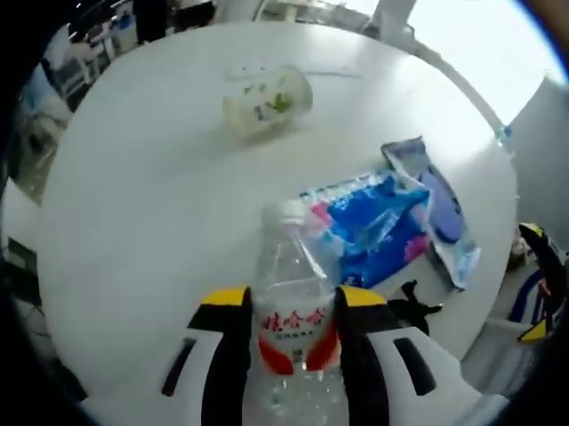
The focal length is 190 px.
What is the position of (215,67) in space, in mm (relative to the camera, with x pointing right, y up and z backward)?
(-145, 267, -261)

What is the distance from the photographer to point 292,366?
7.5cm

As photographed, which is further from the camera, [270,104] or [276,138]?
[276,138]

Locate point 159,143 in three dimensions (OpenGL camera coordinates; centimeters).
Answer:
(-15.9, 7.8, -17.6)

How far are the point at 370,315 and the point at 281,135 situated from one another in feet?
0.64

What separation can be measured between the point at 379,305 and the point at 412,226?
0.408 ft

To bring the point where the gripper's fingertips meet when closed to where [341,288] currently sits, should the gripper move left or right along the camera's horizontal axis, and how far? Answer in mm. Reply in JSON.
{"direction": "right", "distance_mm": 31}

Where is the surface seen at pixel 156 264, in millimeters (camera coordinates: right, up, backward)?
(-119, -49, -128)

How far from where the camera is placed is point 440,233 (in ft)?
0.58

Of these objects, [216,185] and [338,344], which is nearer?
[338,344]

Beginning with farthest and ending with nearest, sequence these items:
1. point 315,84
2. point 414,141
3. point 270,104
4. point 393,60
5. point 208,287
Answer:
1. point 393,60
2. point 315,84
3. point 414,141
4. point 270,104
5. point 208,287

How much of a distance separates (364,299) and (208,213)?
139mm

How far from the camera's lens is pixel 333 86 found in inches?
10.99

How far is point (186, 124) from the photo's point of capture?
0.631ft

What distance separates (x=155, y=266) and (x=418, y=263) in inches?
10.37

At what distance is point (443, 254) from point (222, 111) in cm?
32.3

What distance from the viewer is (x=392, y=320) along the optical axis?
6.5 centimetres

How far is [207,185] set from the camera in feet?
0.54

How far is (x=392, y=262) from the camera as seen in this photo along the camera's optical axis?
0.514 ft

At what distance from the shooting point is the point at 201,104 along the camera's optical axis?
0.21 meters

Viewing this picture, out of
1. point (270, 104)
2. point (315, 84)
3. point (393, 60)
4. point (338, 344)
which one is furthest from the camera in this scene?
point (393, 60)

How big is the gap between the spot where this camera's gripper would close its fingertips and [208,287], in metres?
0.07

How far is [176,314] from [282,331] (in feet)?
0.32

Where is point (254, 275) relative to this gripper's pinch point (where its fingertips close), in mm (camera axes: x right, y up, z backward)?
(-27, -3, -18)

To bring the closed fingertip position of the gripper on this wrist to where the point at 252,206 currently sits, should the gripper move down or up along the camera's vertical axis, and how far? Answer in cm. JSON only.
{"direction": "up", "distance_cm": 5.2}

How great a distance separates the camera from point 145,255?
0.421 feet

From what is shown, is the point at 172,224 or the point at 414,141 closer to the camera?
the point at 172,224
